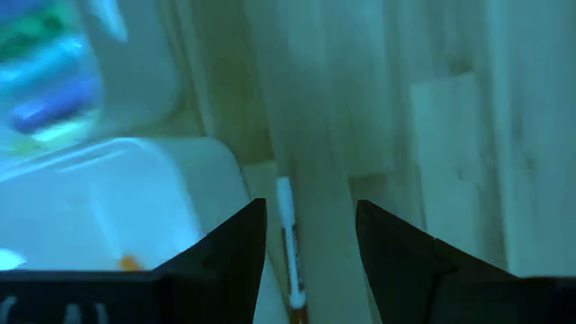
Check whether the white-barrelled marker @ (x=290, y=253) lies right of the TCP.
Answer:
no
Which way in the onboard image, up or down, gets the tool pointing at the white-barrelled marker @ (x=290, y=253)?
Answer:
down
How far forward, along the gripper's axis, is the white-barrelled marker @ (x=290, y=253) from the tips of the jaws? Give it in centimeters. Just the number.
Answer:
7.3
